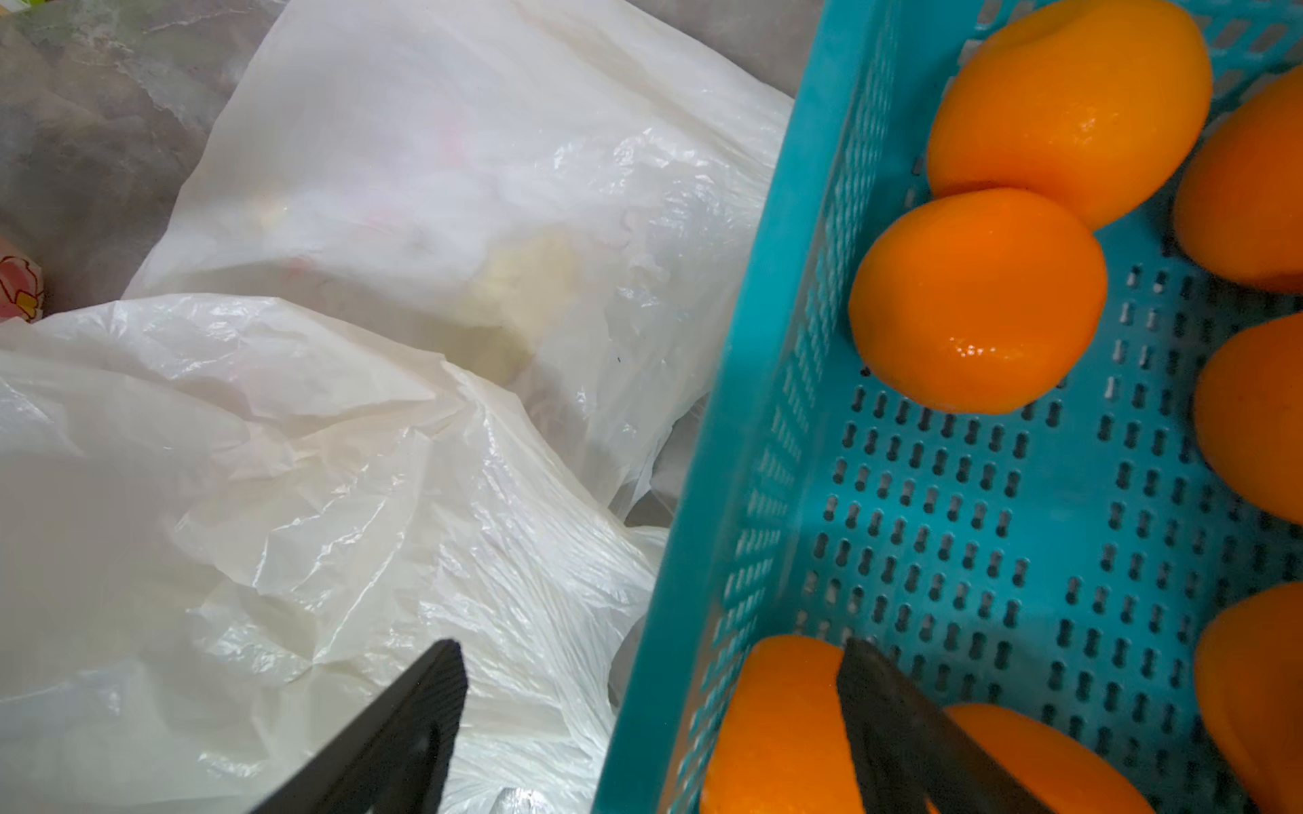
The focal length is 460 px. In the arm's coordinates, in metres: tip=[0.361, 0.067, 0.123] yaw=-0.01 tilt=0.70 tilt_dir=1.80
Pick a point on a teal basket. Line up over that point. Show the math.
Teal basket: at (918, 529)
Spot straight below the gripper: (656, 657)
Error right in the image ≈ 0.087 m
Error up in the image ≈ 0.023 m
Image right, in the arm's axes = (cos(yaw), sin(yaw)) = (cos(-0.01), sin(-0.01)) = (1.000, -0.010)
Image up, in the arm's axes = (-sin(yaw), cos(yaw)) = (0.010, 1.000)
Move = error right · image right + error up · image up = 0.087 · (1.000, -0.010) + 0.023 · (0.010, 1.000) = (0.087, 0.022) m
Goal = tip + move = (0.361, 0.067) + (0.087, 0.022) = (0.448, 0.089) m
Length of the move = √(0.087² + 0.022²) = 0.090 m
Lined up before the move (within 0.02 m)? 0.090 ≥ 0.02, so no
